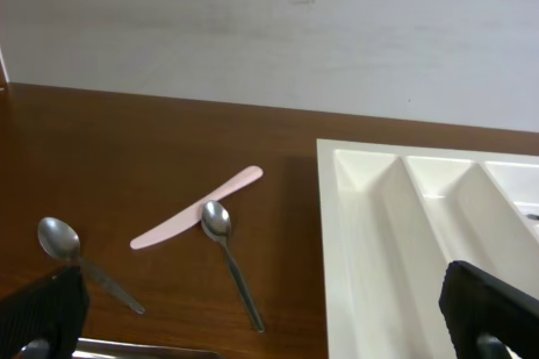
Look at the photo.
> Determine whether the pink knife at x=187, y=217 is positioned to the right of the gripper in the frame. Answer yes or no.
No
> The spoon at x=215, y=217 closer than 15 centimetres to the fingertips? Answer yes or no.
No
> How far must you still advance to be level with the pink knife at x=187, y=217? Measure in cm. No need to be exact.
~23 centimetres
